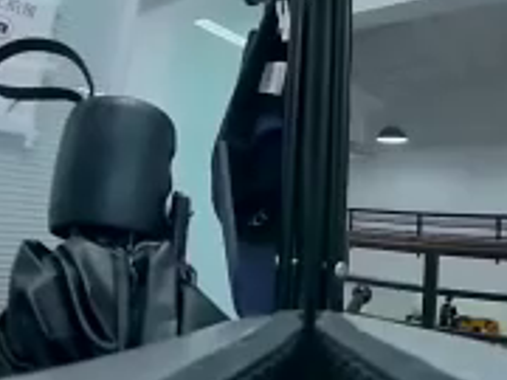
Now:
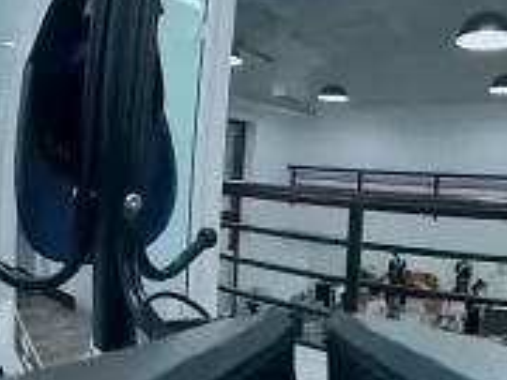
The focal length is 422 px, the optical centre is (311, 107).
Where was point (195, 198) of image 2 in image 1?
hidden
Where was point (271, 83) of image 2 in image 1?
hidden
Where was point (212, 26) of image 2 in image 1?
hidden
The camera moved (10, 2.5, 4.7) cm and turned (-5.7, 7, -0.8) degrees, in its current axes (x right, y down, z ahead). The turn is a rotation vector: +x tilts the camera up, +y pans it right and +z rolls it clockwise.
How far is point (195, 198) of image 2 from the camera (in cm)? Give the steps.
Match in image 1: hidden, so can't triangulate
Depth ≈ 201.3 cm
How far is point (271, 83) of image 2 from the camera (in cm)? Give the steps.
Match in image 1: hidden, so can't triangulate
Depth ≈ 461.3 cm
